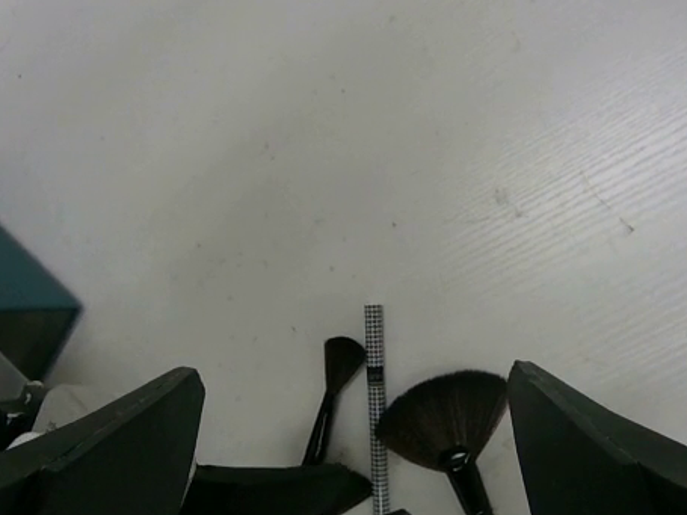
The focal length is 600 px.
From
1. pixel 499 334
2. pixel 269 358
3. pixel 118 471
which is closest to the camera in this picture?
pixel 118 471

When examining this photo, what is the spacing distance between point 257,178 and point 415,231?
0.352 ft

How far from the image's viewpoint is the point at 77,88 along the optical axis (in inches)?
17.11

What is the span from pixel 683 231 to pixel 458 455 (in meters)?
0.159

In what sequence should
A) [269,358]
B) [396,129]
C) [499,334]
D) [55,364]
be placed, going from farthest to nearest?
[55,364], [269,358], [396,129], [499,334]

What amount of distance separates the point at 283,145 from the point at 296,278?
81 millimetres

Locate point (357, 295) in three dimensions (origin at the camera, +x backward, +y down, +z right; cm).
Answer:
(-34.5, 2.2, 0.8)

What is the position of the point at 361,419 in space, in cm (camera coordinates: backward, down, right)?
(-34.0, 9.4, 1.1)

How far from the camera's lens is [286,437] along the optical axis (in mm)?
359

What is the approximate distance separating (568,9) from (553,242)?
11.9 centimetres

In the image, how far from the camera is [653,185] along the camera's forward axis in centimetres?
28.6

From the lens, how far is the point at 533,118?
31.1 centimetres

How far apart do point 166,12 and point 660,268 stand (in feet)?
1.114

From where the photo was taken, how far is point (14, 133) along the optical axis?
0.457m

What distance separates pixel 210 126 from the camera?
0.389 meters

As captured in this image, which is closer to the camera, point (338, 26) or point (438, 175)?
point (438, 175)

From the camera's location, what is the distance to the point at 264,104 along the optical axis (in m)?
0.374

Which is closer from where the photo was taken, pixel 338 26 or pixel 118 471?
pixel 118 471

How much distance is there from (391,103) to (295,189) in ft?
0.249

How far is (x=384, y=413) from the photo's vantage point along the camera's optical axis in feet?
1.075

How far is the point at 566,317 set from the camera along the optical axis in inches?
11.76

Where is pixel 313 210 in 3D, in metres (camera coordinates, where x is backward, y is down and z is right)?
(-0.358, -0.027, -0.018)

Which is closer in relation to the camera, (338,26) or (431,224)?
(431,224)
